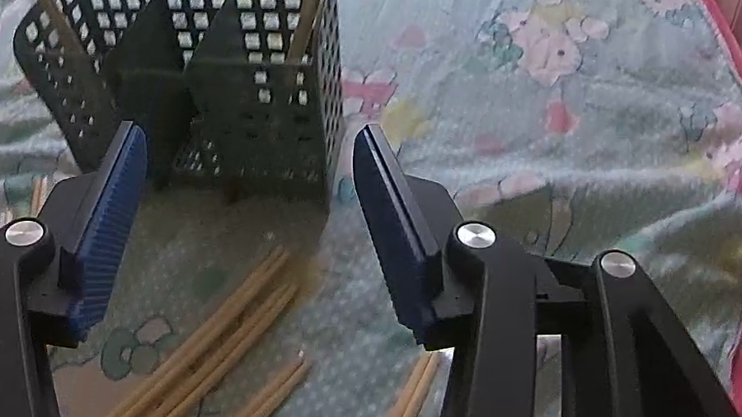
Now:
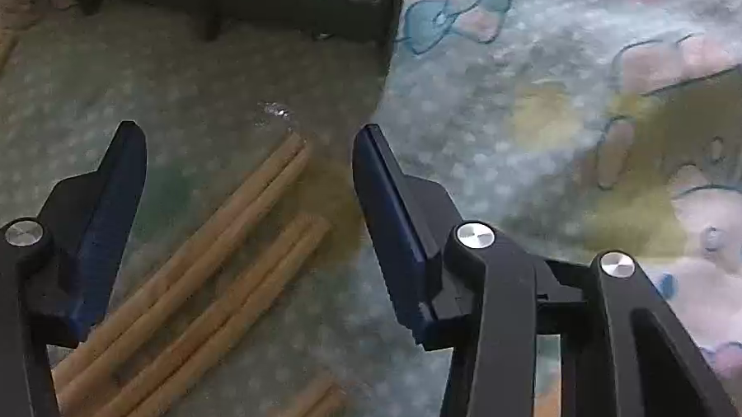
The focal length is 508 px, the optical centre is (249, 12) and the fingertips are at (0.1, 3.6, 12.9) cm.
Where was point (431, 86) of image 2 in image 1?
[349, 219]
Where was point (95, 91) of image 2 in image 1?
[171, 233]
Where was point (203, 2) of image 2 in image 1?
[227, 183]
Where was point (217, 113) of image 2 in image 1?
[239, 240]
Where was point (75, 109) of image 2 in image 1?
[161, 243]
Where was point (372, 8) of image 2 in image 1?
[315, 183]
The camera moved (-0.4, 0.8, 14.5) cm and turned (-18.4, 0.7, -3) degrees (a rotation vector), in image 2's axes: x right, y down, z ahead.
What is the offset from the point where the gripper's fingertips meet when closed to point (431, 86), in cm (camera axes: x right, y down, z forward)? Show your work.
In image 1: (349, 219)
Lens distortion: large, but it mostly cancels out here
Without the rotation = (349, 219) rotated by (18.4, -0.7, 3) degrees = (329, 50)
Parallax in x = 329 − 431 = -102 px
Pixels from centre = 329 − 249 = 80 px
Depth = (focal length × move right − pixels from centre × move ahead) / parallax = (508 × (-0.4) − 80 × 14.5) / (-102) = (-203.2 − 1160) / (-102) = -1363.2 / (-102) = 13.4 cm
Right of the camera ≈ 5.0 cm
Down from the camera ≈ 2.0 cm
From the fingertips = (right, down, depth) − fingertips = (5.0, 2.0, 13.4) − (0.1, 3.6, 12.9) = (4.9, -1.6, 0.5) cm
Is that point where the fingertips would close? maybe
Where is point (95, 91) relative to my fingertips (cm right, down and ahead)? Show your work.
In image 1: (171, 233)
Lens distortion: large, but it mostly cancels out here
Without the rotation = (171, 233) rotated by (18.4, -0.7, 3) degrees = (164, 54)
Parallax in x = 164 − 95 = 69 px
Pixels from centre = 164 − 249 = -85 px
Depth = (focal length × move right − pixels from centre × move ahead) / parallax = (508 × (-0.4) − (-85) × 14.5) / 69 = (-203.2 − (-1232.5)) / 69 = 1029.3 / 69 = 14.9 cm
Right of the camera ≈ -4.7 cm
Down from the camera ≈ 2.4 cm
From the fingertips = (right, down, depth) − fingertips = (-4.7, 2.4, 14.9) − (0.1, 3.6, 12.9) = (-4.8, -1.2, 2.0) cm
Is that point where the fingertips would close? no
